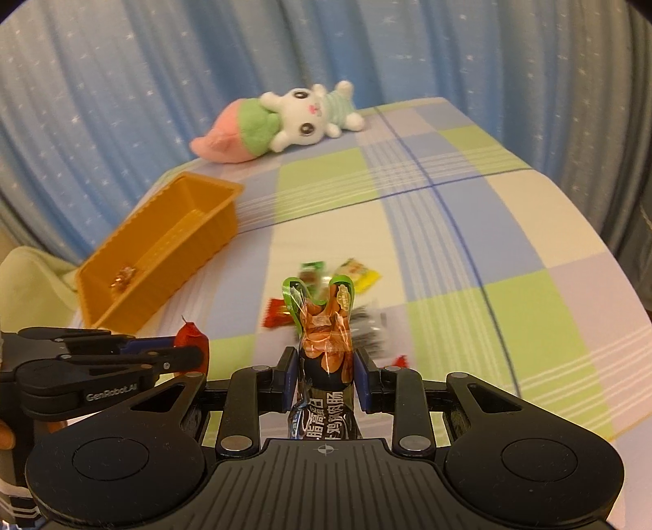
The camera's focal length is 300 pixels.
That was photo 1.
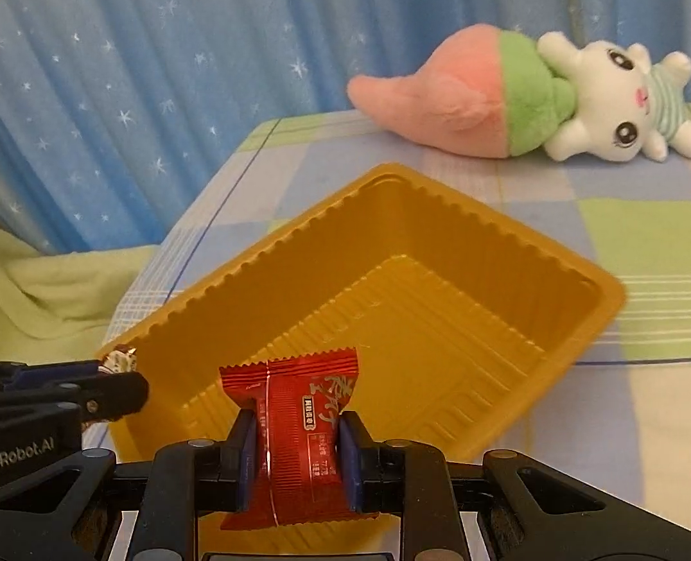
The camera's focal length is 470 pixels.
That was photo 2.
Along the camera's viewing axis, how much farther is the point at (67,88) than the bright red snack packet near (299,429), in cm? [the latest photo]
65.7 cm
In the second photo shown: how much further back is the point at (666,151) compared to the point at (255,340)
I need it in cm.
5.8 cm
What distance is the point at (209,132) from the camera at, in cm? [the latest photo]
79.1 cm
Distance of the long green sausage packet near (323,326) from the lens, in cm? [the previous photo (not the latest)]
14.6 cm
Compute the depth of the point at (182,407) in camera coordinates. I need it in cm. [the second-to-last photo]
6.8 cm
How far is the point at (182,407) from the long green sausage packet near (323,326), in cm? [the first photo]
8.7 cm
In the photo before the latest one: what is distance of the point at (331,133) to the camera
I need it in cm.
54.5 cm
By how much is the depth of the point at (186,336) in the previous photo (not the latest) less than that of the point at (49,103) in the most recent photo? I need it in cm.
58.8 cm
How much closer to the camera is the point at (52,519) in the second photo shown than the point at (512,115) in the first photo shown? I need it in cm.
62.6 cm
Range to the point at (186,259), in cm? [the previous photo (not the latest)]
35.5 cm
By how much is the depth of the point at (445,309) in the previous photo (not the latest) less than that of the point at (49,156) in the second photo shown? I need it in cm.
63.2 cm
